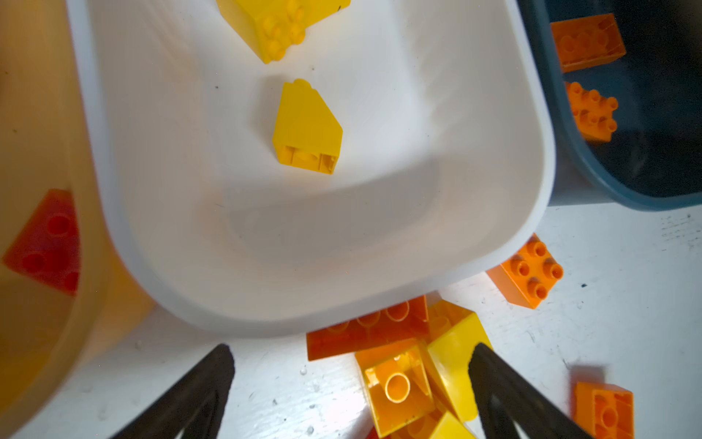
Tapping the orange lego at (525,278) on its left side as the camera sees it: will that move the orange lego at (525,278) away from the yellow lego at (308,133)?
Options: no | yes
yes
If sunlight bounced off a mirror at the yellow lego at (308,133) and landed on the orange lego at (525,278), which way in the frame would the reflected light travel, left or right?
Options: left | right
right
